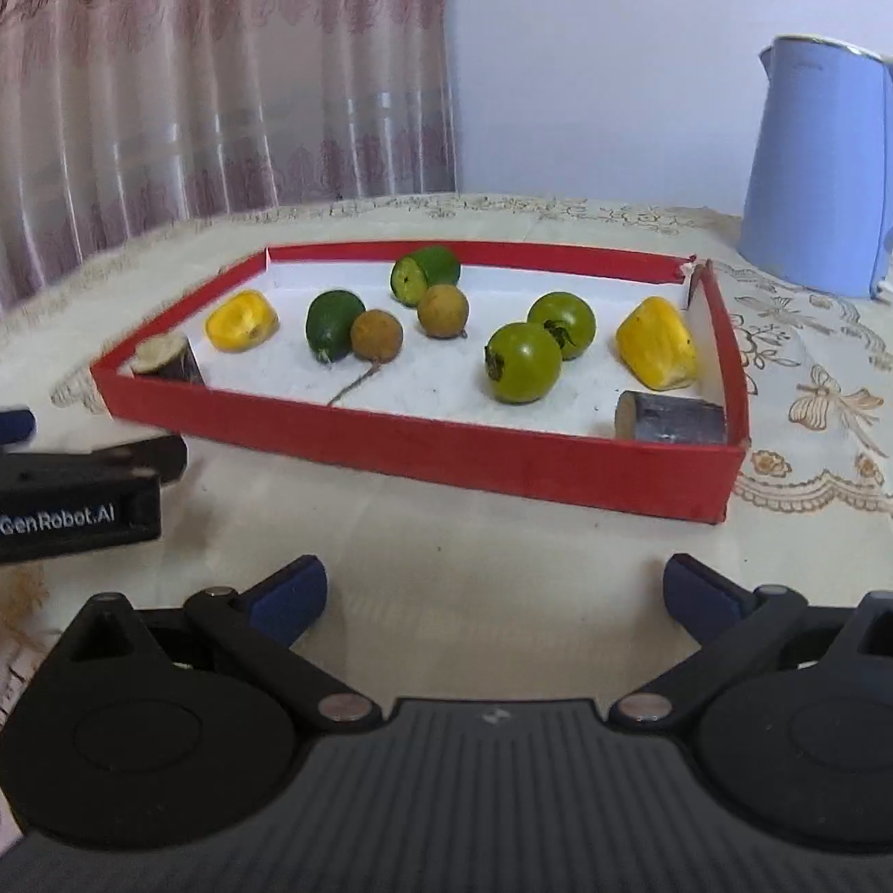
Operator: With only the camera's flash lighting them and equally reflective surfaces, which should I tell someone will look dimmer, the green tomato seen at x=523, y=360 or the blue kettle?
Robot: the blue kettle
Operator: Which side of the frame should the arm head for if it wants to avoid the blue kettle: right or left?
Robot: left
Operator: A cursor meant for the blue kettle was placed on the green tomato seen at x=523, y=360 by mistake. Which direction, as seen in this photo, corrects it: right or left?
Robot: right
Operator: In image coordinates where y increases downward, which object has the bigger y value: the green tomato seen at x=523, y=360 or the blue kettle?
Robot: the green tomato
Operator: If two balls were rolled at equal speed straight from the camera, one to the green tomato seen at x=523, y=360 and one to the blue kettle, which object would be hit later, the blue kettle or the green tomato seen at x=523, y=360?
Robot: the blue kettle
